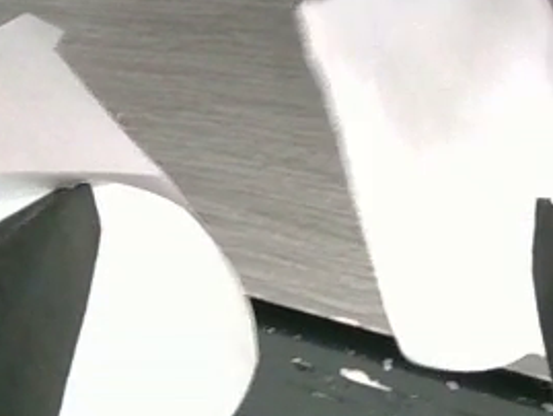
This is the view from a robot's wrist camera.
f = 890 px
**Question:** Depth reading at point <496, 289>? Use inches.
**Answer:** 9.9 inches.

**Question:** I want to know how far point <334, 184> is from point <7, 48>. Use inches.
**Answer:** 4.6 inches.

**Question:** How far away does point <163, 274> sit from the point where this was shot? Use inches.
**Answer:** 6.6 inches.

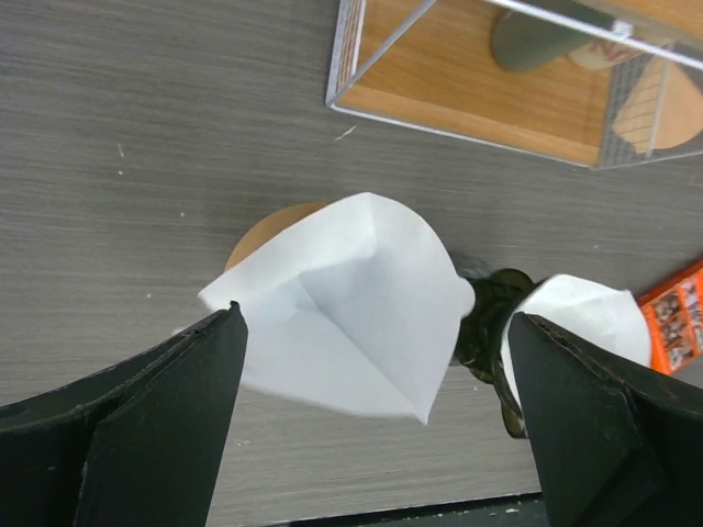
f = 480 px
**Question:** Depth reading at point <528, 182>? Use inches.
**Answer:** 19.3 inches.

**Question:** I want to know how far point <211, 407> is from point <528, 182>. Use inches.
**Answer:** 17.6 inches.

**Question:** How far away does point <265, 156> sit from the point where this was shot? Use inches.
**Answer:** 16.6 inches.

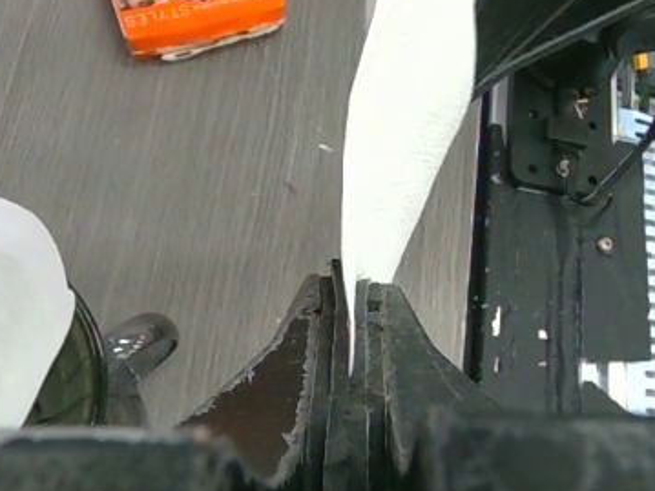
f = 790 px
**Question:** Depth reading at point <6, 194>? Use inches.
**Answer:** 17.5 inches.

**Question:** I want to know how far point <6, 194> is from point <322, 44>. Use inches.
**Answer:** 8.3 inches.

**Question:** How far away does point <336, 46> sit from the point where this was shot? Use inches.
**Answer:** 20.1 inches.

